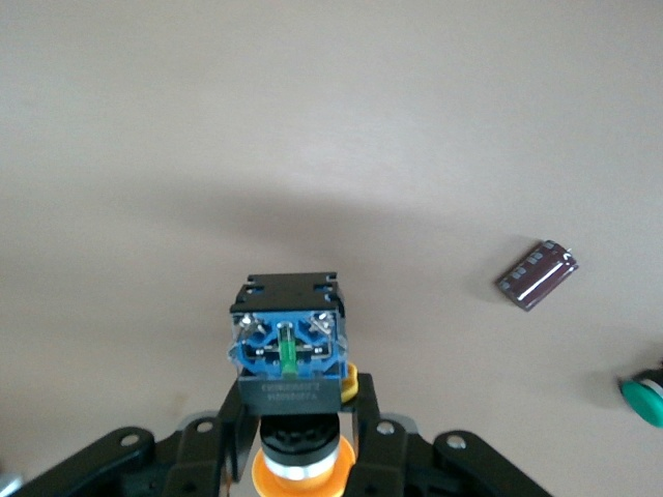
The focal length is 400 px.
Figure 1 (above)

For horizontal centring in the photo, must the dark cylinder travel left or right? left
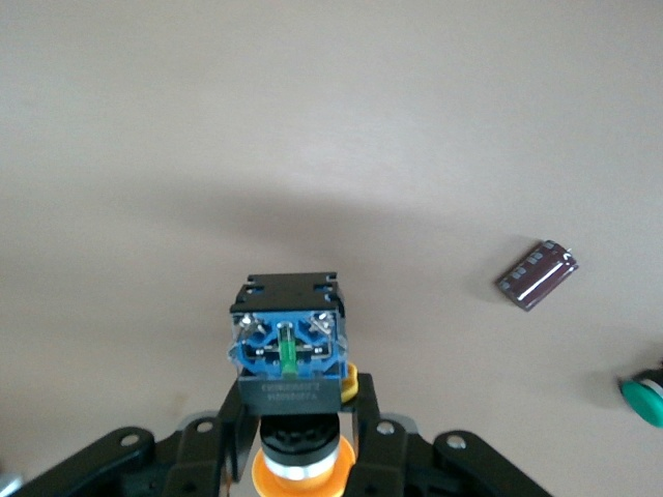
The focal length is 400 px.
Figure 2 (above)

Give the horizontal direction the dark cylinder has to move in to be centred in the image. left
